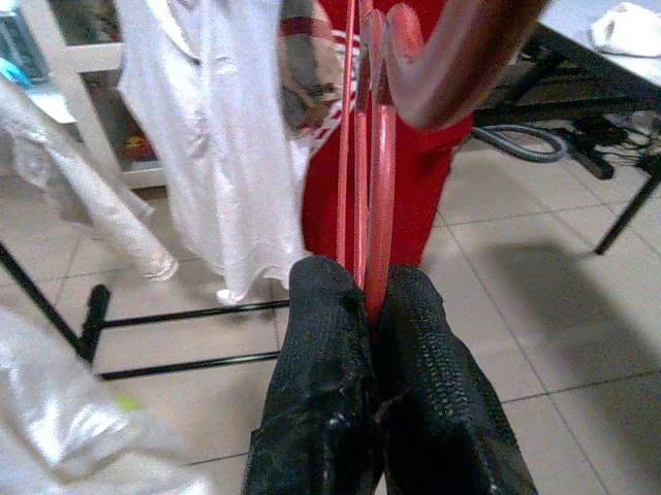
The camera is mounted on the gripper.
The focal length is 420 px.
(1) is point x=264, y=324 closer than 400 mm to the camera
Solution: No.
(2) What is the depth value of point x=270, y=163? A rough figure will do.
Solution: Around 572 mm.
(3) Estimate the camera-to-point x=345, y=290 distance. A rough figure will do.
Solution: Around 74 mm.
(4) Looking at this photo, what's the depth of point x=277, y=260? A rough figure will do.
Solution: Around 719 mm.
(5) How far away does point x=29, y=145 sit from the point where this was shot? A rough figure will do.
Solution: Around 452 mm.
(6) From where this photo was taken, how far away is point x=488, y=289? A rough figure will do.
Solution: Around 1067 mm.
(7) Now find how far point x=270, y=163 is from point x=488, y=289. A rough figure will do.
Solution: Around 728 mm.
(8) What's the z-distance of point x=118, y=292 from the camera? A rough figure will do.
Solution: Around 1073 mm.
